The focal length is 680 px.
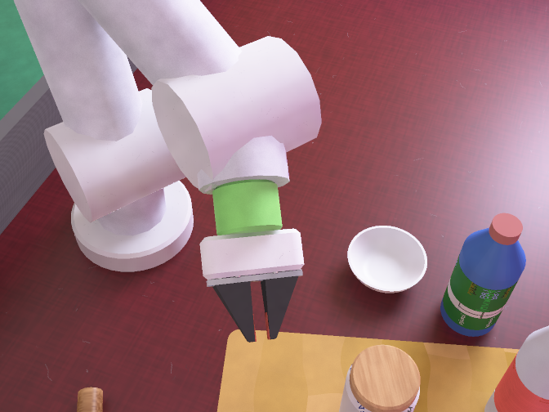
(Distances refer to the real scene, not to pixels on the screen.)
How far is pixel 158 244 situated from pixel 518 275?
40.1 centimetres

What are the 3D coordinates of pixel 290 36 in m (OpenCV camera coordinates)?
(0.026, -0.277, 1.108)

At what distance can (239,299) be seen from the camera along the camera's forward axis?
600 mm

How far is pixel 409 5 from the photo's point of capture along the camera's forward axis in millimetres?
1170

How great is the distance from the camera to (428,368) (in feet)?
2.411

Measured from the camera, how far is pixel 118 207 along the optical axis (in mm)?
736

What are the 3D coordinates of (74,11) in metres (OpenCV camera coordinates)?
(-0.184, -0.180, 0.636)

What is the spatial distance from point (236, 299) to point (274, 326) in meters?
0.043

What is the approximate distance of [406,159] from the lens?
93.5cm

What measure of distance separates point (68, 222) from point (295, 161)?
12.02 inches

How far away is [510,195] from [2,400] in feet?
2.160

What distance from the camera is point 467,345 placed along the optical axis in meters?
0.753

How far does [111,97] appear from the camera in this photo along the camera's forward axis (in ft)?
2.249

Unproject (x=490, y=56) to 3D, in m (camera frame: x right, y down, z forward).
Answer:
(0.351, -0.242, 1.084)

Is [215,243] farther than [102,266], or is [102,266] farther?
[102,266]

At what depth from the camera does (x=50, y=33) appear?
25.27 inches

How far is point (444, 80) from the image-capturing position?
1044mm

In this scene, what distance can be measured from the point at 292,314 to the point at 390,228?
0.161 m

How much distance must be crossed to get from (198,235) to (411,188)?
289 mm
